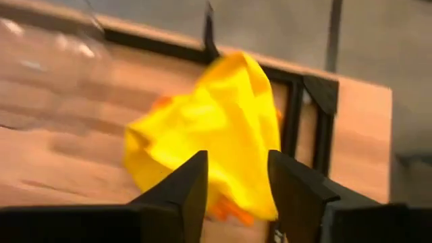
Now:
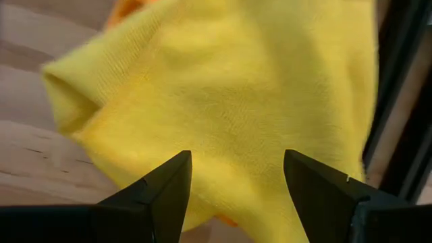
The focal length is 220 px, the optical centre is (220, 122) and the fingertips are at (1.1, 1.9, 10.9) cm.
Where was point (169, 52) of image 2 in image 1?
[183, 118]
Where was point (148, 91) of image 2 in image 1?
[174, 135]
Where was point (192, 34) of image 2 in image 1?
[195, 109]
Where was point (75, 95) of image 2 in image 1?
[139, 139]
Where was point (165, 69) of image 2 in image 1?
[182, 125]
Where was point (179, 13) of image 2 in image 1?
[189, 100]
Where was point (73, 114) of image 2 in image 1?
[136, 149]
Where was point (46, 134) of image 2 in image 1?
[108, 169]
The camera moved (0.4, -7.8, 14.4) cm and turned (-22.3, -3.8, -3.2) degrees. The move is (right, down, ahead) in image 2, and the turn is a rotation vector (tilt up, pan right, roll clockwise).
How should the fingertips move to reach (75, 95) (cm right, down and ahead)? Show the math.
Same point in image 1: (139, 139)
Lens distortion: small
With the camera's turn undone = (139, 139) rotated by (22.3, 3.8, 3.2) degrees = (153, 47)
Shift in x = 153 − 75 = 78 px
Pixels from centre = 153 − 220 = -67 px
Depth = (focal length × move right − pixels from centre × move ahead) / shift = (220 × 0.4 − (-67) × 14.4) / 78 = (88 − (-964.8)) / 78 = 1052.8 / 78 = 13.5 cm
Right of the camera = (x − centre x) × depth / focal length = (75 − 220) × 13.5 / 220 = -8.9 cm
Down from the camera = (y − centre y) × depth / focal length = (95 − 122) × 13.5 / 220 = -1.7 cm
Offset = (right, down, depth) − fingertips = (-8.9, -1.7, 13.5) − (1.1, 1.9, 10.9) = (-10.0, -3.6, 2.6) cm
If I closed now, would that point be between the fingertips? no
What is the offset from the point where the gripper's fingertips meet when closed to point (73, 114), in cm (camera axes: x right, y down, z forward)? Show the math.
Same point in image 1: (136, 149)
Lens distortion: small
With the camera's turn undone = (136, 149) rotated by (22.3, 3.8, 3.2) degrees = (151, 58)
Shift in x = 151 − 73 = 78 px
Pixels from centre = 151 − 220 = -69 px
Depth = (focal length × move right − pixels from centre × move ahead) / shift = (220 × 0.4 − (-69) × 14.4) / 78 = (88 − (-993.6)) / 78 = 1081.6 / 78 = 13.9 cm
Right of the camera = (x − centre x) × depth / focal length = (73 − 220) × 13.9 / 220 = -9.3 cm
Down from the camera = (y − centre y) × depth / focal length = (114 − 122) × 13.9 / 220 = -0.5 cm
Offset = (right, down, depth) − fingertips = (-9.3, -0.5, 13.9) − (1.1, 1.9, 10.9) = (-10.4, -2.4, 3.0) cm
If I closed now, would that point be between the fingertips? no
